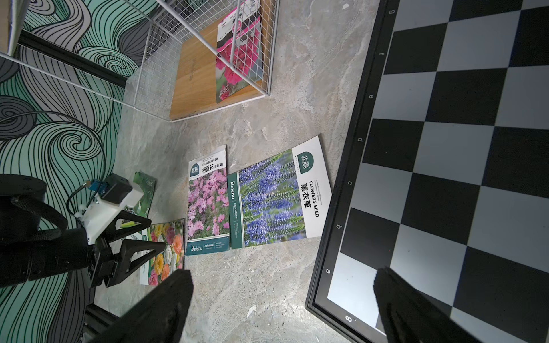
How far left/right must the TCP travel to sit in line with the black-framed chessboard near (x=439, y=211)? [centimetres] 11.8 cm right
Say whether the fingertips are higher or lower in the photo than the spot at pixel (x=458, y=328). higher
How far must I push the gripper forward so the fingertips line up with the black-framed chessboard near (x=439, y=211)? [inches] 2.1 in
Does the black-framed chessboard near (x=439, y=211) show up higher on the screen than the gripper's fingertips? yes
